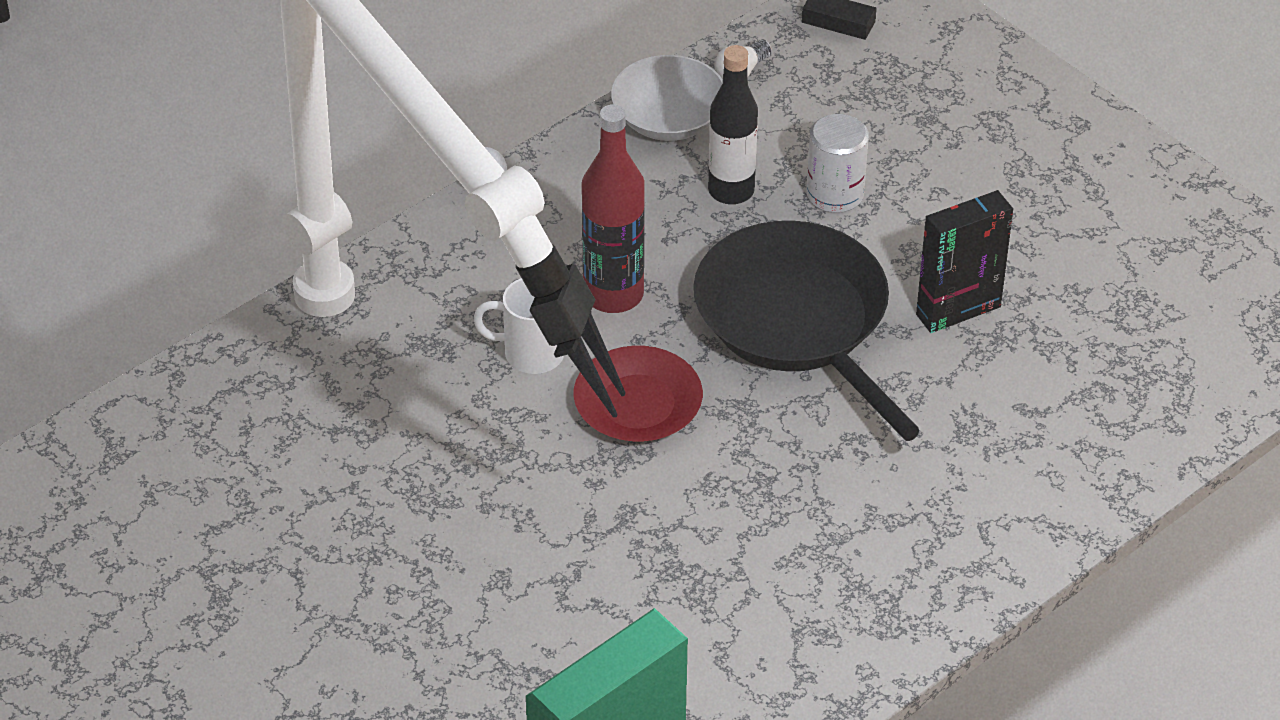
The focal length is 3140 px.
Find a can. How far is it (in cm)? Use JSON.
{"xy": [837, 163], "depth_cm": 393.6}
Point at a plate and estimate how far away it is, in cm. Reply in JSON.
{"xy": [648, 397], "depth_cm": 378.2}
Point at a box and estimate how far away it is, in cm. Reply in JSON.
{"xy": [840, 16], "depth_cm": 422.2}
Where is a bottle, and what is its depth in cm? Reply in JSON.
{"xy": [733, 133], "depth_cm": 392.3}
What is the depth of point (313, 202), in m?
3.747
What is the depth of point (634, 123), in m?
4.047
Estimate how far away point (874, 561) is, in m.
3.616
